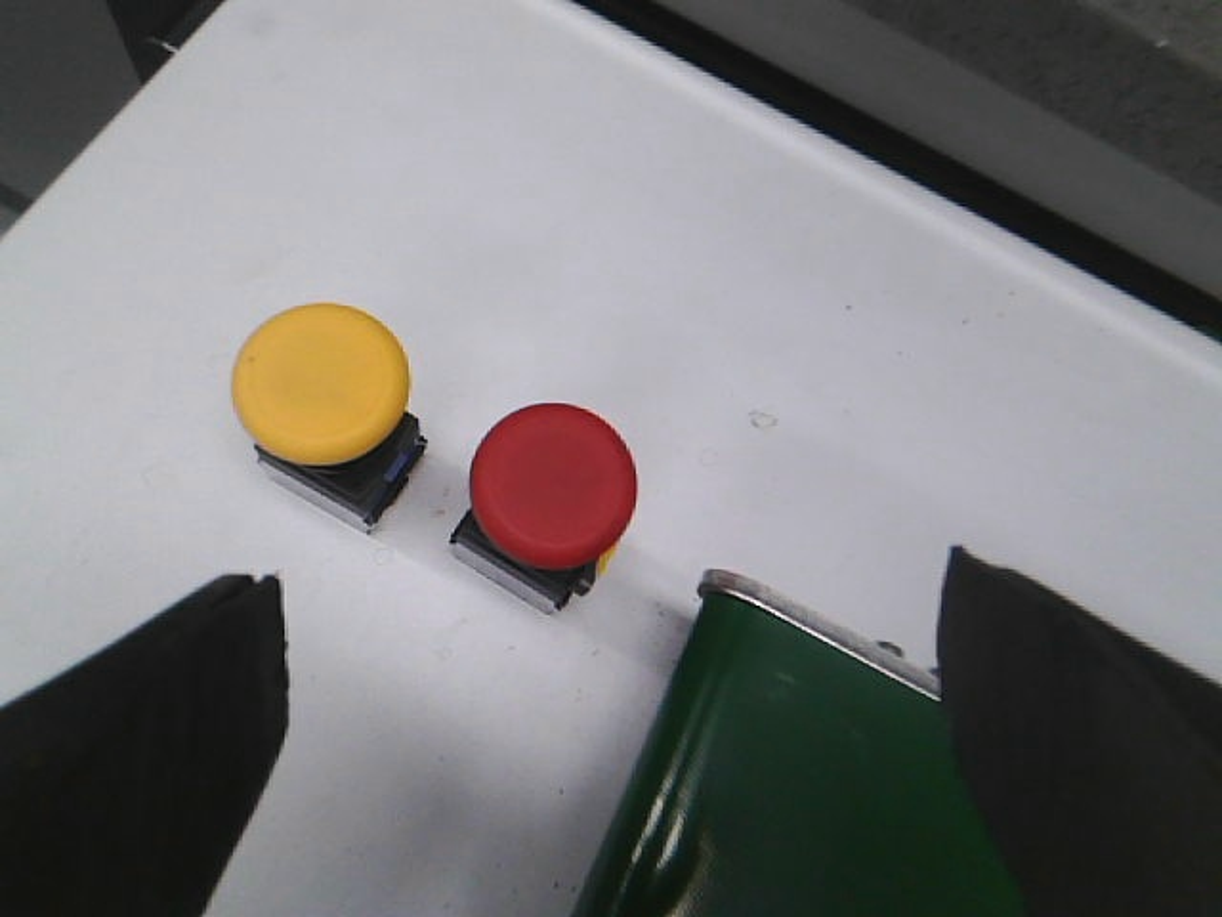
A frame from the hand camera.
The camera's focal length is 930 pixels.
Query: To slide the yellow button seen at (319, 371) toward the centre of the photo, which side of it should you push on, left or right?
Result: Left.
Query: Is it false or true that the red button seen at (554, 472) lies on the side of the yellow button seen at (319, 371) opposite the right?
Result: False.
